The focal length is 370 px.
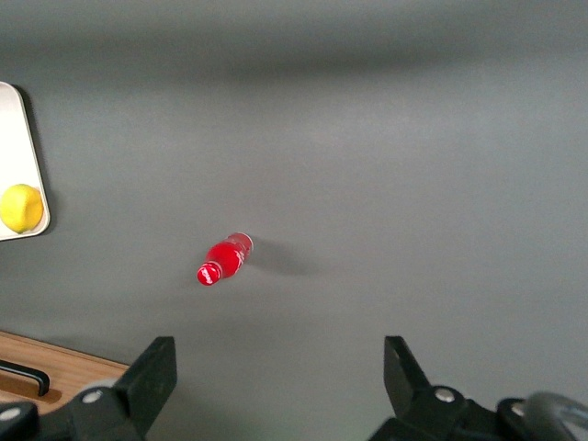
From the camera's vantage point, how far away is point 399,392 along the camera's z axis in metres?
0.120

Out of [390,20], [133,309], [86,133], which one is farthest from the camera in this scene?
[133,309]

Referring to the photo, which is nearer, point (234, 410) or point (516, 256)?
point (516, 256)

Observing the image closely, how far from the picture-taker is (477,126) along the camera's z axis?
1.978 ft

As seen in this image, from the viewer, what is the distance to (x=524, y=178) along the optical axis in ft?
2.016

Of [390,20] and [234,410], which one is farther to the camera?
[234,410]

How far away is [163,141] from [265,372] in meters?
0.456

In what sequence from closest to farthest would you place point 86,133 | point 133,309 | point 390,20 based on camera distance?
point 390,20 < point 86,133 < point 133,309

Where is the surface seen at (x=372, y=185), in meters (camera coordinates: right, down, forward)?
(0.125, -0.056, 0.624)

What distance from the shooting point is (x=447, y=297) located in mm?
652

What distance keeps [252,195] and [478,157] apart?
385mm

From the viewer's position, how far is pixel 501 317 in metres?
0.657

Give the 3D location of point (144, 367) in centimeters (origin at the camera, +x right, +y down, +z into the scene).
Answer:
(-5.0, 4.8, 11.7)

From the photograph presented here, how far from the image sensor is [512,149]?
0.607m

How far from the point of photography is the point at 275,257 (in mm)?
646

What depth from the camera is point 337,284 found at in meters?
0.650

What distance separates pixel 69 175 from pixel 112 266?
0.175 m

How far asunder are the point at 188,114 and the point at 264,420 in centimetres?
58.2

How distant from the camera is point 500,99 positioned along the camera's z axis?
0.596m

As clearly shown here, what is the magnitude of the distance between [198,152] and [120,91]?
0.160 meters

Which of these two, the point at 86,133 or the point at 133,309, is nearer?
the point at 86,133

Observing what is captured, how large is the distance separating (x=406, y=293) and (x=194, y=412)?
1.534 ft

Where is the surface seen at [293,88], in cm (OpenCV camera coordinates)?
(-1.0, -21.4, 60.4)
